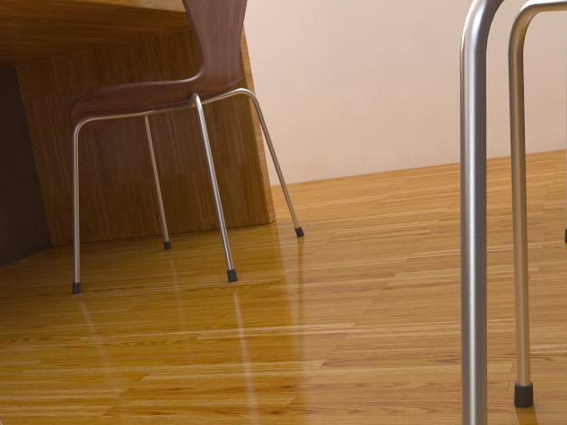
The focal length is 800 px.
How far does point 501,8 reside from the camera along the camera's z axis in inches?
109

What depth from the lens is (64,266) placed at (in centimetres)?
201

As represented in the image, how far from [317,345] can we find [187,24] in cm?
125

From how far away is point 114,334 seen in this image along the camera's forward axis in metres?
1.26

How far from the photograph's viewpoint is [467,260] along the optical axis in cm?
38

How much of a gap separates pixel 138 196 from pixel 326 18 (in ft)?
3.70

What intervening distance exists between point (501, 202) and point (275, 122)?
4.48 feet

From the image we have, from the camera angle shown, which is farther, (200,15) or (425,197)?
(425,197)

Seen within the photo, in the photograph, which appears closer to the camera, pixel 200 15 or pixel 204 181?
pixel 200 15

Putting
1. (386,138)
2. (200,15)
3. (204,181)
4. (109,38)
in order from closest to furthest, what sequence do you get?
(200,15)
(109,38)
(204,181)
(386,138)

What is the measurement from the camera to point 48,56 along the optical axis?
2.25m

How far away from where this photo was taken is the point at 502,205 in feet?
6.11

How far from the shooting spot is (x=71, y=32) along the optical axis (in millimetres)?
1829

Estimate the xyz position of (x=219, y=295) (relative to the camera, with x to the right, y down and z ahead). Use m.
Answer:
(-0.11, 0.15, 1.42)

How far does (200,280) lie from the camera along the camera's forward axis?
1576 millimetres

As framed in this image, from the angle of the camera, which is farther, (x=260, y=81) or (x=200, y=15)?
(x=260, y=81)

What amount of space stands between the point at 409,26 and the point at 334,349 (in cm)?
208

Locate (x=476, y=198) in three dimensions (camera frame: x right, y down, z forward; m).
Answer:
(0.09, -0.01, 0.38)

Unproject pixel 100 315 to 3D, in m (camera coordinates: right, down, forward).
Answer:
(-0.33, 0.18, 1.41)

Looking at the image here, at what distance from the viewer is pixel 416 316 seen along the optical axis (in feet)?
3.61

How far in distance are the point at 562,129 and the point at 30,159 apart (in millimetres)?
1772

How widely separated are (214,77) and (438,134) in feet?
4.81

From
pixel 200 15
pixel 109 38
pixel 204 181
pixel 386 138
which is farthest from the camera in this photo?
pixel 386 138
